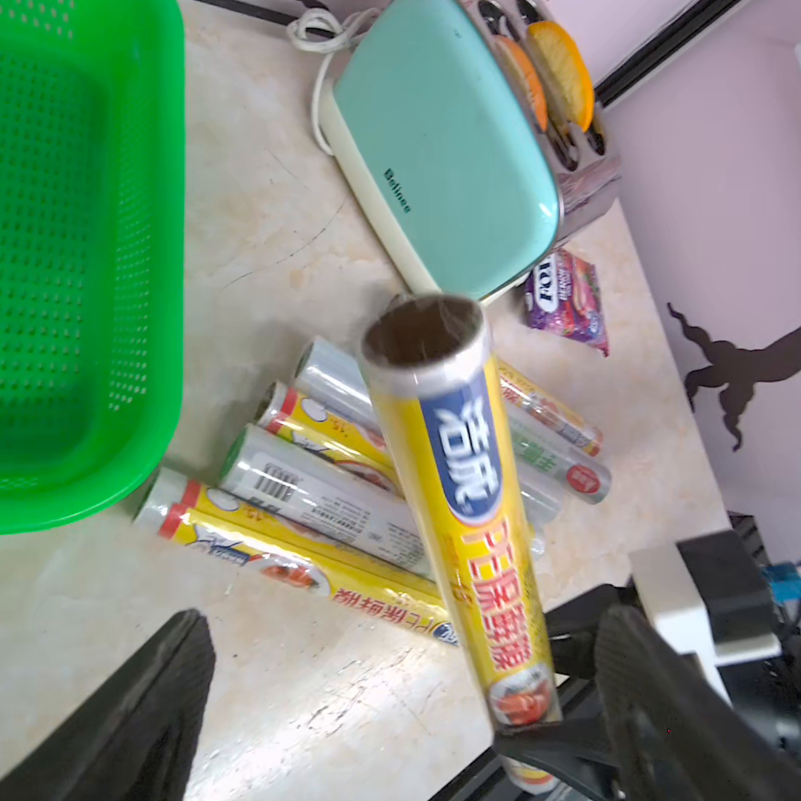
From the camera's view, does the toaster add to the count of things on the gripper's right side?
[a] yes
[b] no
a
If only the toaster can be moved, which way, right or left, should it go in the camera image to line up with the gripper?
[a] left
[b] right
a
